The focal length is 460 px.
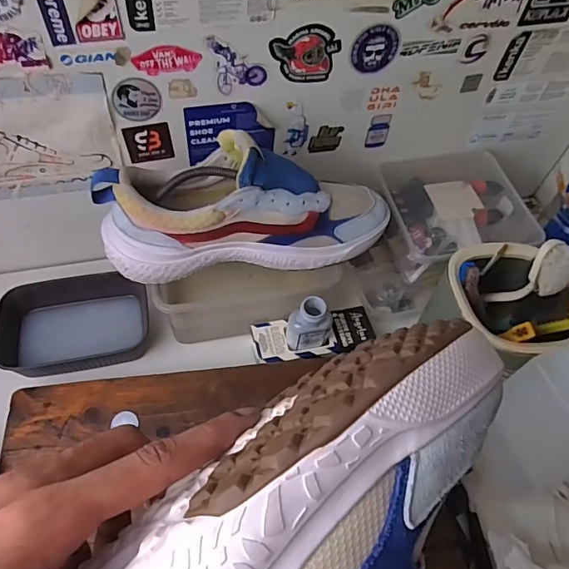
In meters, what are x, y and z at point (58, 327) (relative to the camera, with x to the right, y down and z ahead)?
(-0.280, 0.053, 0.557)

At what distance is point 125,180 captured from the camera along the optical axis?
16.00 inches

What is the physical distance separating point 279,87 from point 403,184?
0.742 feet

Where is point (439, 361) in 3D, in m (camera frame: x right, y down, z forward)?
(0.052, 0.026, 0.159)

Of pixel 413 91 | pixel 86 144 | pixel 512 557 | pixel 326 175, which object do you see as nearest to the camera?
pixel 512 557

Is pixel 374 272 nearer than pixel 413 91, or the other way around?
pixel 413 91

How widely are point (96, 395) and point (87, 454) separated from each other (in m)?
0.301

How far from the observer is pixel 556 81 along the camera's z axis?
57.3 cm

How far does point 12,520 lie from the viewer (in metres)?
0.153

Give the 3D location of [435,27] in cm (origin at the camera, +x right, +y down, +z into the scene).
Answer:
(15.0, -25.6, 46.8)

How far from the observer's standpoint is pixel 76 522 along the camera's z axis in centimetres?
16.0

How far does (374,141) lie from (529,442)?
0.366 meters

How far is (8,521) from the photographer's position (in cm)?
15.2

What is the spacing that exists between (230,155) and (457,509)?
419mm

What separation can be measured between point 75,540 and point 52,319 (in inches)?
17.93

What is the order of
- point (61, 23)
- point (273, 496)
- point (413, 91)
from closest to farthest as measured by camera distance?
point (273, 496)
point (61, 23)
point (413, 91)

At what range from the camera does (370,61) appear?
48.3 cm

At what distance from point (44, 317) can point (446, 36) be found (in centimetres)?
55.2

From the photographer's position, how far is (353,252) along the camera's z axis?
0.503 m

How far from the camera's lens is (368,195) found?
1.668 ft

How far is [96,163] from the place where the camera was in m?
0.495

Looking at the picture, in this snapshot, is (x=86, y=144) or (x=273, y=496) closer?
(x=273, y=496)

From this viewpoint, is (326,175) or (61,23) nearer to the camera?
(61,23)
